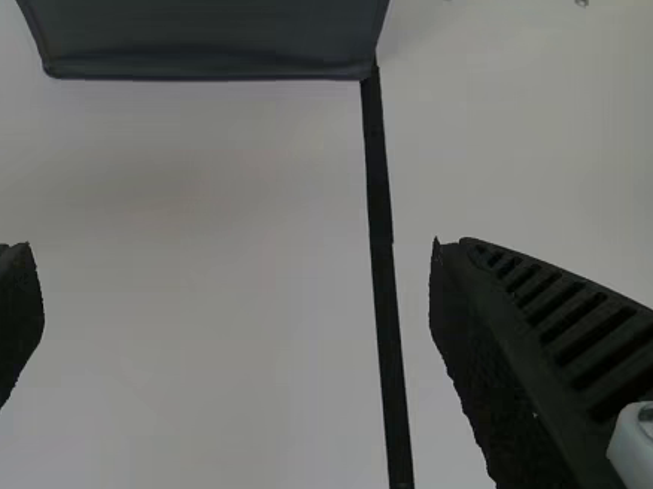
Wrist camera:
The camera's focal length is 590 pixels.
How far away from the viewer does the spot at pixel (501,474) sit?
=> ~3.4 inches
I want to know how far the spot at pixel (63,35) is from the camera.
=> ~18.0 inches
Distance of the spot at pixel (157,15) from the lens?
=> ~17.4 inches
